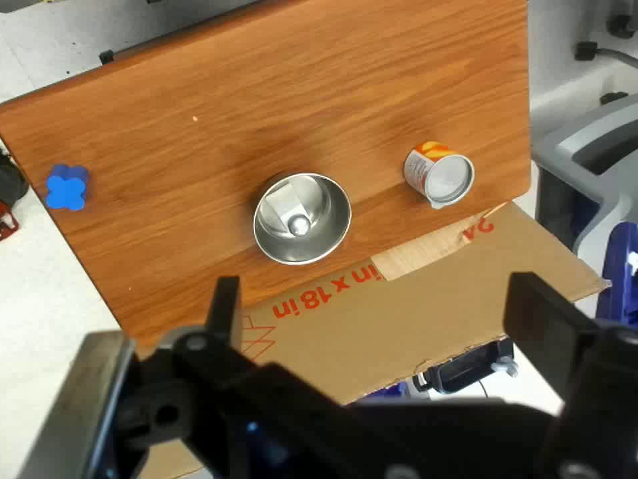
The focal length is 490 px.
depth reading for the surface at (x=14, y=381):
1.423 meters
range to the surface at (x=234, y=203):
0.589 meters
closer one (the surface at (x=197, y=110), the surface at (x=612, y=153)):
the surface at (x=197, y=110)
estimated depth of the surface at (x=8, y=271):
1.253 meters
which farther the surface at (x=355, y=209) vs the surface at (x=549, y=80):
the surface at (x=549, y=80)
